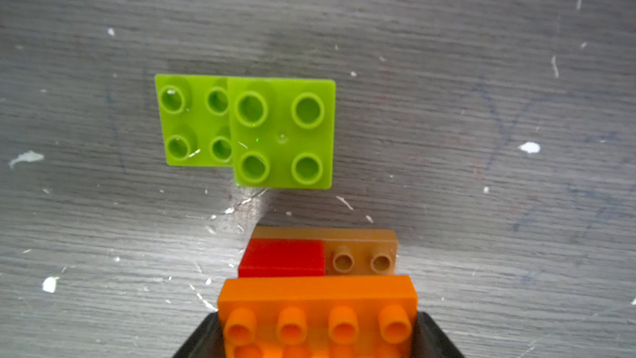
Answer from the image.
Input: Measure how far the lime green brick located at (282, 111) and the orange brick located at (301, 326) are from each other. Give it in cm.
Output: Roughly 5.8 cm in a straight line.
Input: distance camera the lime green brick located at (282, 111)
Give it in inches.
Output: The camera is 3.0 in from the lime green brick located at (282, 111).
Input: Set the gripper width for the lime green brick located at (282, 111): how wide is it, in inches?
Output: Somewhere near 1.2 in.
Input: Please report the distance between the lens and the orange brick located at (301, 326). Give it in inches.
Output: About 3.1 in from the camera.
